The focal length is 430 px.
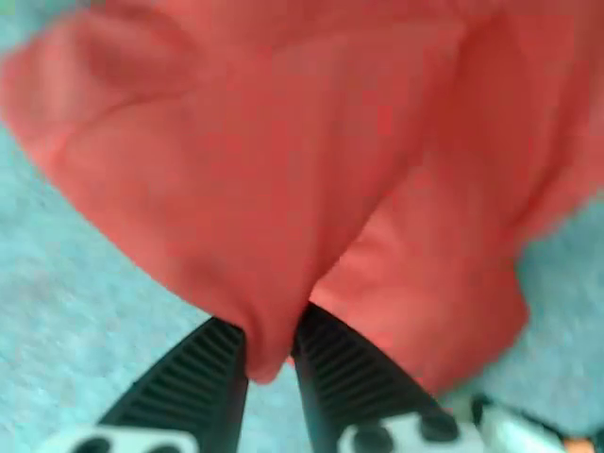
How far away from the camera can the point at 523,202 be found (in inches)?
7.43

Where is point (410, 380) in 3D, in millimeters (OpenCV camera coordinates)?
(23, 32, 89)

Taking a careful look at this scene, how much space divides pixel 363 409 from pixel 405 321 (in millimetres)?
128

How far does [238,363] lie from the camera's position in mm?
104

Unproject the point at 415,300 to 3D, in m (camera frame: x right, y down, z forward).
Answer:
(0.055, 0.035, 0.202)

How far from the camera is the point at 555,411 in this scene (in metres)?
0.25

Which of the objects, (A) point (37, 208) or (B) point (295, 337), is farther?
(A) point (37, 208)

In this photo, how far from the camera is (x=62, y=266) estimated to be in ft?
0.74

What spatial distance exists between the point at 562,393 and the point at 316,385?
21.7cm

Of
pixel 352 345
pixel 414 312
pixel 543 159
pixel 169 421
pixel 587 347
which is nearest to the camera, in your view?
pixel 169 421

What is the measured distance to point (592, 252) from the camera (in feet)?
0.70

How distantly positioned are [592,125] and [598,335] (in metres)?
0.12

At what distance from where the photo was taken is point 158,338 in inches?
9.43

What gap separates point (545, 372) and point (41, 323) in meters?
0.28

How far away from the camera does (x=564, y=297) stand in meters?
0.22

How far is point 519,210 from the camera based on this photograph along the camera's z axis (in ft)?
0.62

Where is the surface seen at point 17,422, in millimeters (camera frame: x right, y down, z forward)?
(-176, 121, 264)

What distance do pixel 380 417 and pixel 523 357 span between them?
0.632 feet

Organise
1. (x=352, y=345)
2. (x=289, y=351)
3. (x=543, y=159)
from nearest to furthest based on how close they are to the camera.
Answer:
1. (x=352, y=345)
2. (x=289, y=351)
3. (x=543, y=159)

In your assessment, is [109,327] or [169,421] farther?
[109,327]

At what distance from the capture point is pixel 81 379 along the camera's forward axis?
0.824 feet

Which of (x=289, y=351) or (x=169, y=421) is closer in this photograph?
(x=169, y=421)

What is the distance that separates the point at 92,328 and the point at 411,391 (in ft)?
0.68
